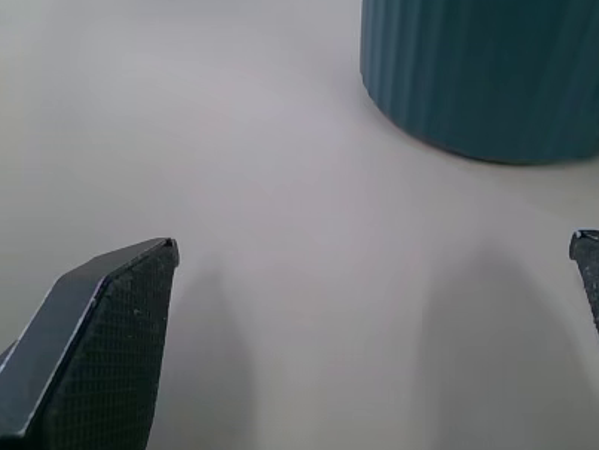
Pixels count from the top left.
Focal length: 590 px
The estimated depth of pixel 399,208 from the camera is 13.7 centimeters.
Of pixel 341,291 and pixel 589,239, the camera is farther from pixel 341,291.
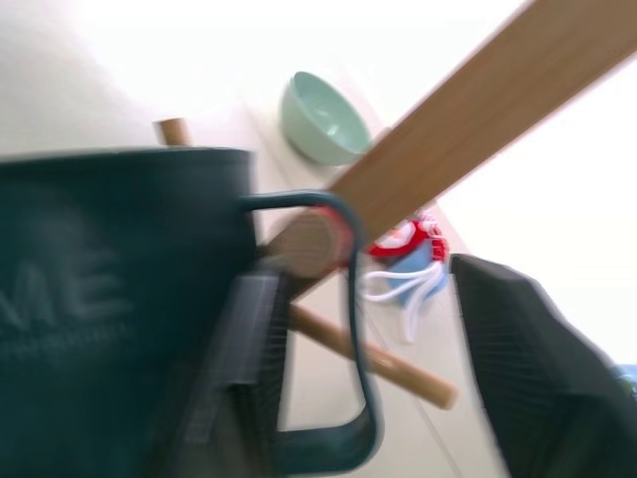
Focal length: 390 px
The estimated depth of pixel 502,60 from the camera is 8.5 centimeters.
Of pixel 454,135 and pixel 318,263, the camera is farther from pixel 318,263.
